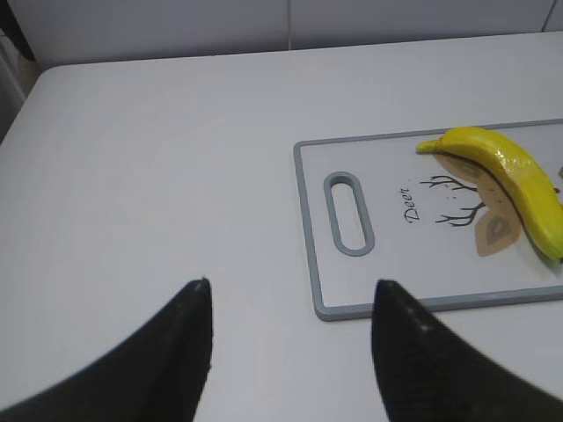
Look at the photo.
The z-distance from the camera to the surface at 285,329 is 375mm.
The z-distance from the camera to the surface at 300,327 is 375mm.
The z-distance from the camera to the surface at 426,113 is 557mm.
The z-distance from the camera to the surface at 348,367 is 350mm.
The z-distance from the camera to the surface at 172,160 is 528mm.
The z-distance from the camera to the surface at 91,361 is 366mm.
